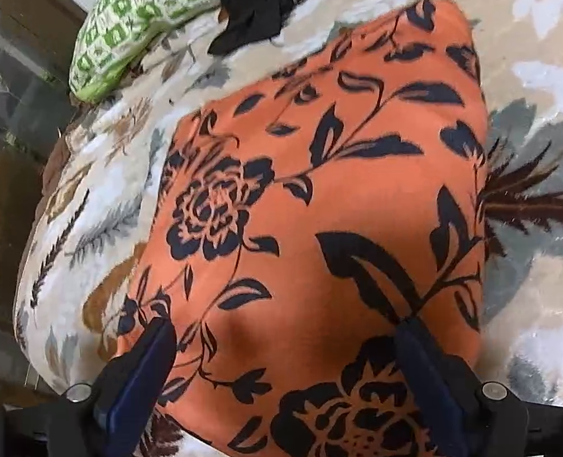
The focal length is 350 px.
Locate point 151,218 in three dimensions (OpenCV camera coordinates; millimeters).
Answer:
(-124, -10, 317)

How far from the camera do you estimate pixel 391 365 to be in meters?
0.12

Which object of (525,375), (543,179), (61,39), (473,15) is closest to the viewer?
(525,375)

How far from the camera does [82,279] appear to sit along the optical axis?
0.37 metres

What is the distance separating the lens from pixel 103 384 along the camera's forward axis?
0.07 m

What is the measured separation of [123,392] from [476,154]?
159 millimetres

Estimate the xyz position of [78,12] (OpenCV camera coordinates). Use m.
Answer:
(-0.726, -0.769, 0.918)

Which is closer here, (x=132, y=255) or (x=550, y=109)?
(x=550, y=109)

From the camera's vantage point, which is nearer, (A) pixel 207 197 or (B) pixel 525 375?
(B) pixel 525 375

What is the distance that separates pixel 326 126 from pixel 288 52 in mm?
233

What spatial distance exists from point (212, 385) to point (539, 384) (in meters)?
0.15

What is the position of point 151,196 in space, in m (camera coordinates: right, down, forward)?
(-0.130, -0.032, 0.333)

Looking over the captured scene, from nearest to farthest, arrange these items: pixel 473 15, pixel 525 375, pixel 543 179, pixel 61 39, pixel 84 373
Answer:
pixel 525 375 < pixel 543 179 < pixel 473 15 < pixel 84 373 < pixel 61 39

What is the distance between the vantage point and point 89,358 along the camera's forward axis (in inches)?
11.75

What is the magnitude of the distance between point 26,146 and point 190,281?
1.07 meters

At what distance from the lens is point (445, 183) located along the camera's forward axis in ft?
0.43

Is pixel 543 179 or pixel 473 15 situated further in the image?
pixel 473 15

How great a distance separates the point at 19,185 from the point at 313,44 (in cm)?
100.9

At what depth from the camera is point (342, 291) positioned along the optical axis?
0.14 meters

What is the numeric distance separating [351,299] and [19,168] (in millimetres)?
1147

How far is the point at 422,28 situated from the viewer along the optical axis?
0.17 meters

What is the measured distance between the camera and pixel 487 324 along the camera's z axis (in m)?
0.14

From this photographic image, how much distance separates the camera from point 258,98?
23.1 centimetres
